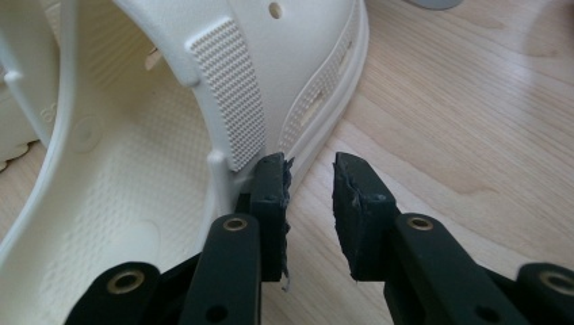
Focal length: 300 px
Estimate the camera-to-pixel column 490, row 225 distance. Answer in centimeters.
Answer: 14.4 centimeters from the camera.
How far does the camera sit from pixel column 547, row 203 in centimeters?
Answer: Around 14.5 centimeters.
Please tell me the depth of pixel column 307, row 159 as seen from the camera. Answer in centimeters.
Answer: About 15.2 centimeters.
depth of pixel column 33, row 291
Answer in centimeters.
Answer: Maybe 14.4 centimeters.
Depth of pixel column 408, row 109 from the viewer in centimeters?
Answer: Close to 16.9 centimeters.
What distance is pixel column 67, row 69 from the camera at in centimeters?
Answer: Approximately 12.2 centimeters.
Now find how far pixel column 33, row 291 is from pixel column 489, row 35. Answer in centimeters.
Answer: approx 29.0 centimeters
